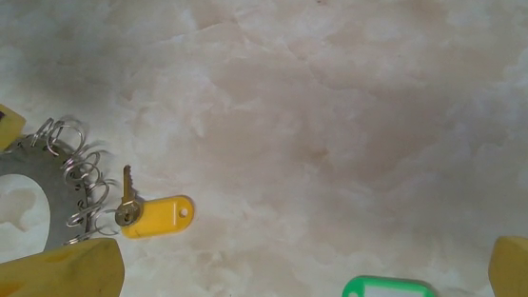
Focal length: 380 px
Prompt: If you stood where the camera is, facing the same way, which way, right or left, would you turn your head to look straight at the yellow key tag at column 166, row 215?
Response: left

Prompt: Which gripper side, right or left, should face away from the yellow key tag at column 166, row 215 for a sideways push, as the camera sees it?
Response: right

